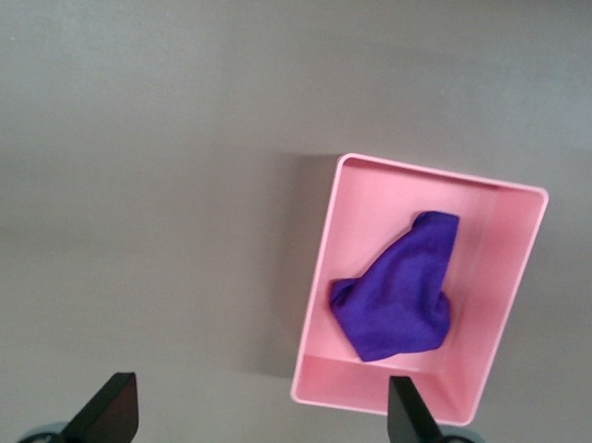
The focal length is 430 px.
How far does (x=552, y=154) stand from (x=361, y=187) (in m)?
0.257

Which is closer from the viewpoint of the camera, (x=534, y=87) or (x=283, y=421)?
(x=534, y=87)

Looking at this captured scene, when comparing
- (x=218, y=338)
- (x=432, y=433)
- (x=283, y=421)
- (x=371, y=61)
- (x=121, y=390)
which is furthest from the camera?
(x=283, y=421)

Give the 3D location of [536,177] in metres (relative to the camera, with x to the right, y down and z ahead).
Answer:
(0.323, -0.059, 0.570)

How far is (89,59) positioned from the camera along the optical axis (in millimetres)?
528

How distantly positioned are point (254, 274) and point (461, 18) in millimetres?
423

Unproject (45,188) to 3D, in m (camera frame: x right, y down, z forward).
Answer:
(-0.337, -0.044, 0.569)

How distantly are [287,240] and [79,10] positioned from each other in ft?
1.260

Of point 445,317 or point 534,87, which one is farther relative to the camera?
point 445,317

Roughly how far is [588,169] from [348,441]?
53.8 centimetres

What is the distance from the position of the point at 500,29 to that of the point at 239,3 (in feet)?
1.048

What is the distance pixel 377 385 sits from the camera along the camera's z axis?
602 mm

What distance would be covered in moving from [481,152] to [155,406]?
61.1 centimetres

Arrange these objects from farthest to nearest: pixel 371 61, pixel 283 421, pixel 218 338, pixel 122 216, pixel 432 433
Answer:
pixel 283 421 > pixel 218 338 > pixel 122 216 > pixel 371 61 > pixel 432 433

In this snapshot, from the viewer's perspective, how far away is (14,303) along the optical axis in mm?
614

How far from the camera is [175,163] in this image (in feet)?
1.838

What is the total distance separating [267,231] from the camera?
587 mm

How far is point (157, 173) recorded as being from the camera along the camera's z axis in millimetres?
563

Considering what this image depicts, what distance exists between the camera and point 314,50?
0.527 metres

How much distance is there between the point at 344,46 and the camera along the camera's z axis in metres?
0.526

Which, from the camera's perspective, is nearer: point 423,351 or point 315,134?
point 315,134

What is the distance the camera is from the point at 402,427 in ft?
0.418

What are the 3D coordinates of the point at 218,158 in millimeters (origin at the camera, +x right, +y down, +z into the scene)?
(-102, -82, 559)
